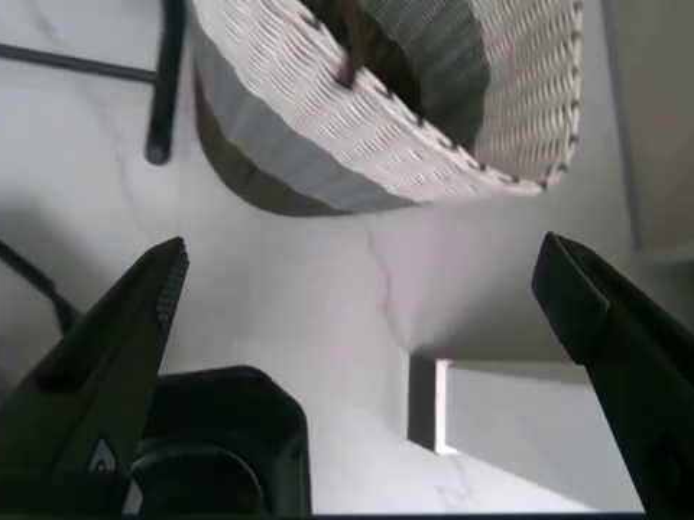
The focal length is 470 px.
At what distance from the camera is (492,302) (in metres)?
0.933

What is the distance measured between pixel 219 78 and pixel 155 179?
289 mm

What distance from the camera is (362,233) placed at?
33.32 inches

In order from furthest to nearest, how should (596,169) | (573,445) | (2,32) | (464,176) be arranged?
(596,169), (2,32), (573,445), (464,176)

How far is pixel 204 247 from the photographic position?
29.48 inches

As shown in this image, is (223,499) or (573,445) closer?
(223,499)

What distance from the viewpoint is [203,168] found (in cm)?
75.9

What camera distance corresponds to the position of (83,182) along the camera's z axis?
696mm

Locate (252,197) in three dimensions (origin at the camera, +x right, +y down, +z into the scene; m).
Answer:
(-0.152, -0.101, 0.745)

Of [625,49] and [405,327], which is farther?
[625,49]

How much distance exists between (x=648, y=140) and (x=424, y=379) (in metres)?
0.734

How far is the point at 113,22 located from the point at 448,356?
81.4 cm

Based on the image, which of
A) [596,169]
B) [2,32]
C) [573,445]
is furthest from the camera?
[596,169]

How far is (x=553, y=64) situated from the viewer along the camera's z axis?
487mm

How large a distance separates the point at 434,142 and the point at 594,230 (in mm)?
803

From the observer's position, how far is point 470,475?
0.873 meters

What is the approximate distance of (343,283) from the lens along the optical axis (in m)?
0.827

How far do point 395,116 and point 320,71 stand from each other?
0.072 m

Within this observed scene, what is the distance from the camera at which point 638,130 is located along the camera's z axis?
1.061 meters

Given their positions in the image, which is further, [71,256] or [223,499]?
[71,256]

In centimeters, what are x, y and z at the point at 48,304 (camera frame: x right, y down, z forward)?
(-30.6, 4.5, 46.6)

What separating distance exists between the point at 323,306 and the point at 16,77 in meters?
0.593

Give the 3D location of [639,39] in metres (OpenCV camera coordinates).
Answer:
(0.651, -0.491, 1.063)
